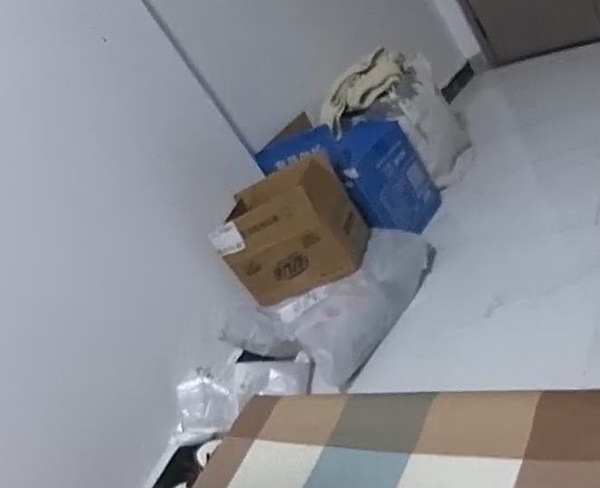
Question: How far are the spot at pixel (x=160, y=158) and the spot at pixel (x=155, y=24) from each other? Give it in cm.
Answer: ~35.3 centimeters

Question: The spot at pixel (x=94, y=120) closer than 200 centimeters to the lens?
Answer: Yes.

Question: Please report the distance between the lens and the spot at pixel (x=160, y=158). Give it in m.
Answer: Maybe 1.241 meters.

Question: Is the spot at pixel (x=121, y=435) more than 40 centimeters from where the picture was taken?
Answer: Yes.

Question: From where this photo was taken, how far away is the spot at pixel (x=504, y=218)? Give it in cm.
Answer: It's 124.8 centimeters away.

